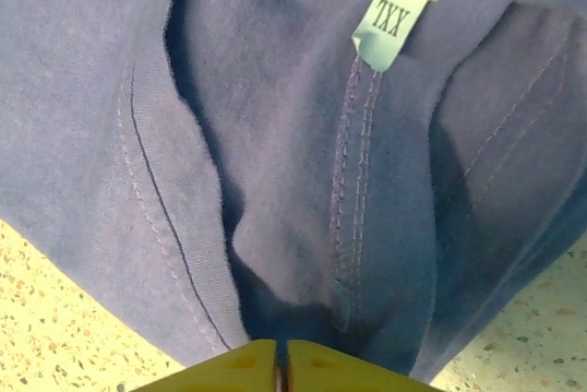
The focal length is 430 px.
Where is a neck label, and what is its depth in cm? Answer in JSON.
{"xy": [396, 1], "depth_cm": 8.9}
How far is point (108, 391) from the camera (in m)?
0.157
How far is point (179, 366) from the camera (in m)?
0.144
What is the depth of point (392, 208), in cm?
9.6
